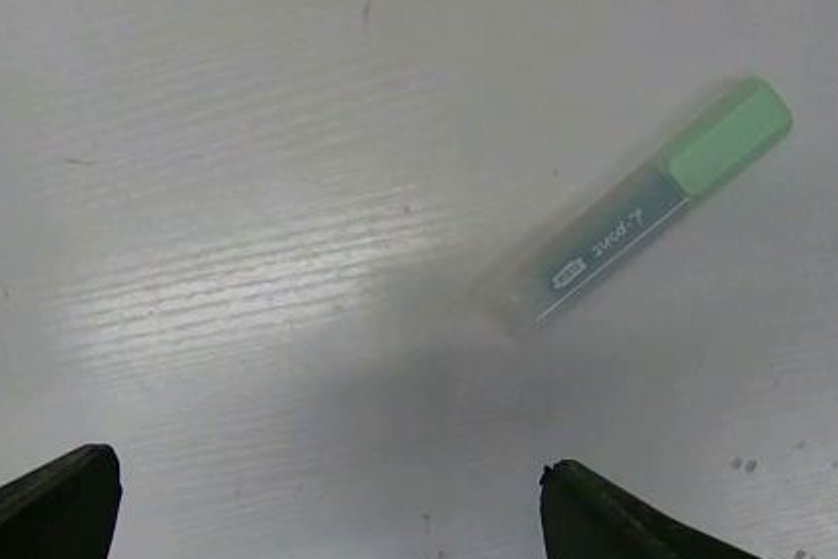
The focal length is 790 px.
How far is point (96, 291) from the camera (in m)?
0.289
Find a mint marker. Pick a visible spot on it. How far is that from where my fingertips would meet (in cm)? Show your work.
Where the fingertips would meet: at (324, 470), depth ≈ 14.9 cm
Mint marker: at (743, 126), depth ≈ 25.8 cm
Forward = object depth - fingertip depth = 25.8 - 14.9 = 10.9 cm
Right of the fingertips ≈ 13.5 cm
Down from the fingertips ≈ -10.2 cm
Distance = sqrt(forward^2 + right^2 + down^2) = sqrt(10.9^2 + 13.5^2 + (-10.2)^2) = 20.1 cm
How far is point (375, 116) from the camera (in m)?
0.276
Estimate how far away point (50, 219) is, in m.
0.286
